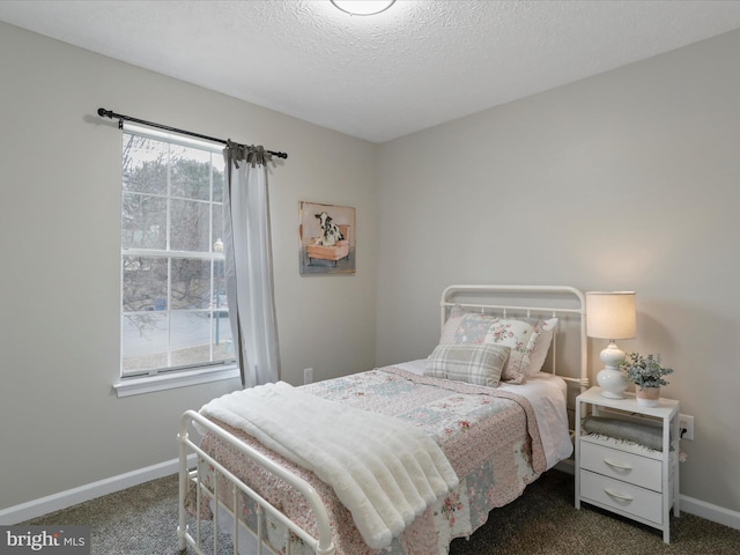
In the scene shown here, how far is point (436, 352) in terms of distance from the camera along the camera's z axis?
2598mm

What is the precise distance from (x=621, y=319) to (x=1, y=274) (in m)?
3.14

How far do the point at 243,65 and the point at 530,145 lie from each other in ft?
6.33

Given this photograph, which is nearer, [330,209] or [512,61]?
[512,61]

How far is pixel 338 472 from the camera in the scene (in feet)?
4.07

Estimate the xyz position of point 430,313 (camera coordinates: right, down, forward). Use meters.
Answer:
(0.50, 0.30, 3.44)

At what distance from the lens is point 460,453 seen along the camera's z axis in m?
1.65

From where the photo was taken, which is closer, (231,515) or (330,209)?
(231,515)

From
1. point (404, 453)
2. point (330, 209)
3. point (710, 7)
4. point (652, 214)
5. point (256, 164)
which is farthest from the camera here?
point (330, 209)

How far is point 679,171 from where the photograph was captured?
225cm

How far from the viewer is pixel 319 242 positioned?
11.1 ft

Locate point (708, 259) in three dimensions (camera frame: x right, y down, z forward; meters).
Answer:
(1.77, -0.09, 2.16)

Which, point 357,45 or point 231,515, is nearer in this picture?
point 231,515

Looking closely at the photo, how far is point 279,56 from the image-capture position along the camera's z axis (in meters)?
2.33

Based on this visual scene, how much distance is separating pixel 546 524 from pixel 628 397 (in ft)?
2.63

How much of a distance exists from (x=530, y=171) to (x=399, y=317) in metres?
1.60

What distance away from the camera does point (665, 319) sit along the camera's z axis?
2295mm

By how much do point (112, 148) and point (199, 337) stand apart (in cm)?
127

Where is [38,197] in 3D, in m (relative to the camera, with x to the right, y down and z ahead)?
(-1.72, -0.42, 2.14)

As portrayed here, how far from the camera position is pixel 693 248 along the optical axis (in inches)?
86.8

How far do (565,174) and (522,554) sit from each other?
85.5 inches

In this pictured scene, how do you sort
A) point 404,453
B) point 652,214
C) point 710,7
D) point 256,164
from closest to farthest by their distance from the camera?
1. point 404,453
2. point 710,7
3. point 652,214
4. point 256,164

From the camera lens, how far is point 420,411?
1.89 meters
